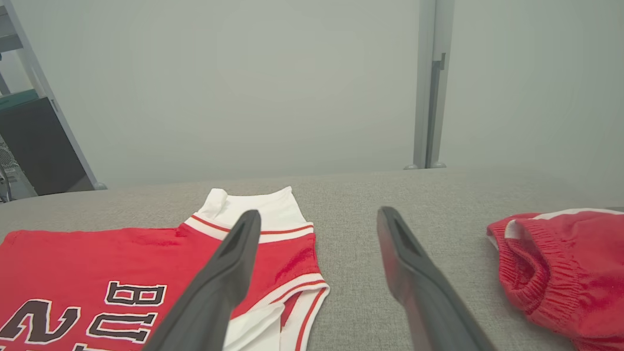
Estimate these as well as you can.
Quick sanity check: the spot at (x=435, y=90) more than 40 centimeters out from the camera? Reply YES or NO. YES
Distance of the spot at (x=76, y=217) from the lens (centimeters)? 46.2
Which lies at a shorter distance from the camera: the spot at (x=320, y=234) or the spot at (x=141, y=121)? spot at (x=320, y=234)
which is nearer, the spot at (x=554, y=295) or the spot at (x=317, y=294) spot at (x=554, y=295)
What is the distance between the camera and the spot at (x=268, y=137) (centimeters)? 73.8
